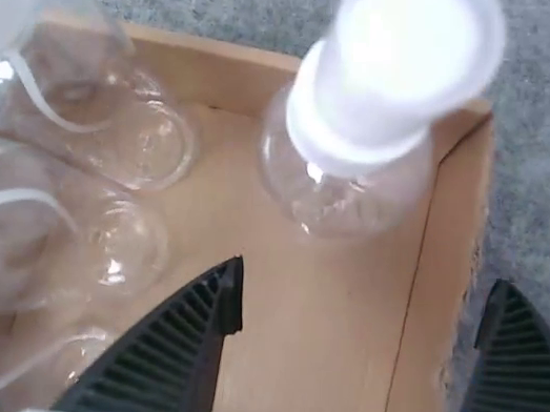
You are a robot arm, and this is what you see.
Point (322, 252) sits 217mm from the camera.
The distance from the camera to point (370, 359) is 203mm.
The estimated distance from point (325, 405) to point (322, 252) is 64mm.
Point (260, 272) and point (206, 213) are 38mm apart.
Measured from the camera, the farther of point (325, 405) and point (181, 310) is point (325, 405).
